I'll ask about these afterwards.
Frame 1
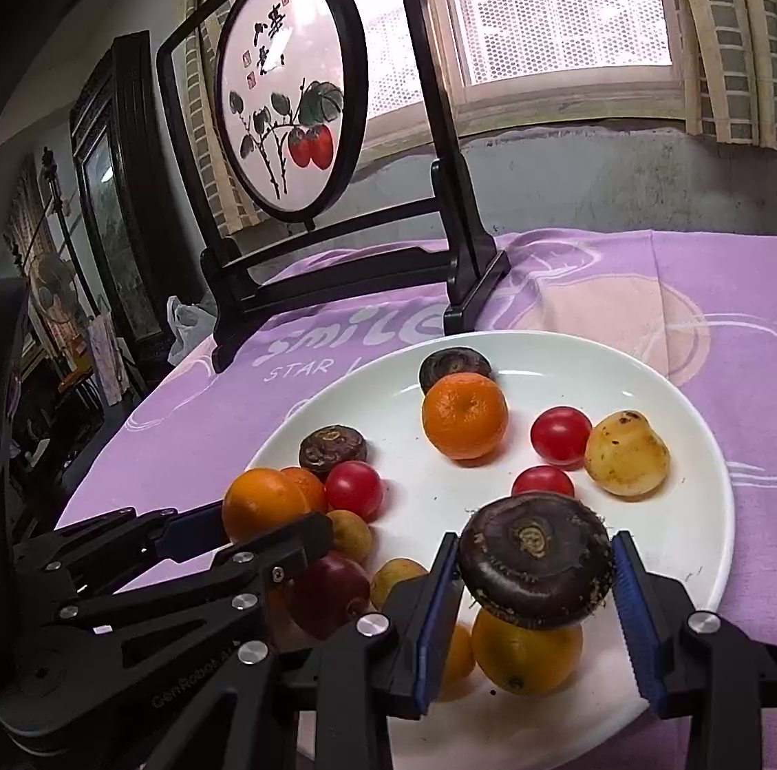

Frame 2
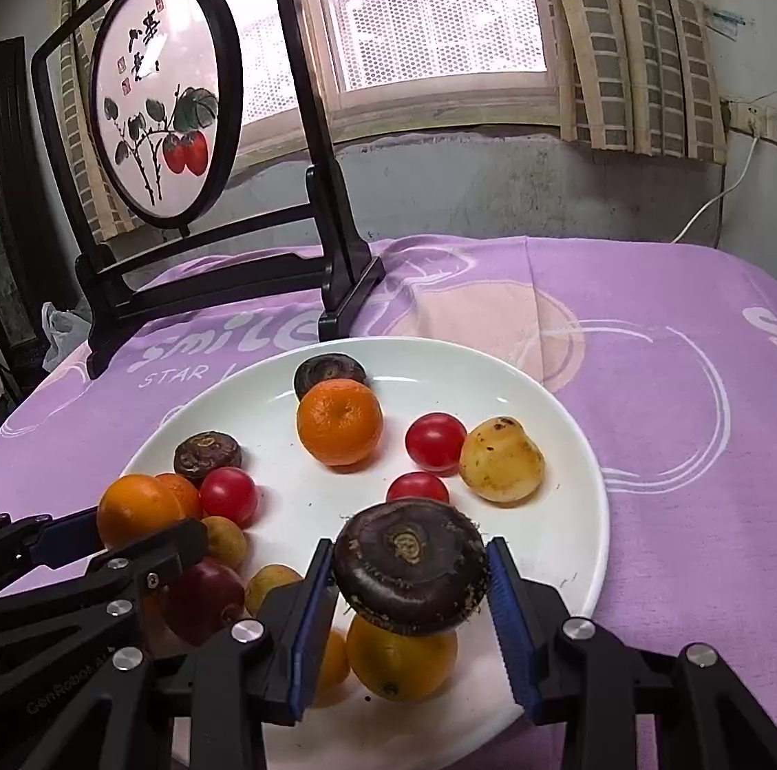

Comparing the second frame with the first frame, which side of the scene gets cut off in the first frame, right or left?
Right
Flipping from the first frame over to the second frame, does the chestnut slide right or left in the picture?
Left
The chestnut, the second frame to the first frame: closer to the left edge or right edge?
Right edge
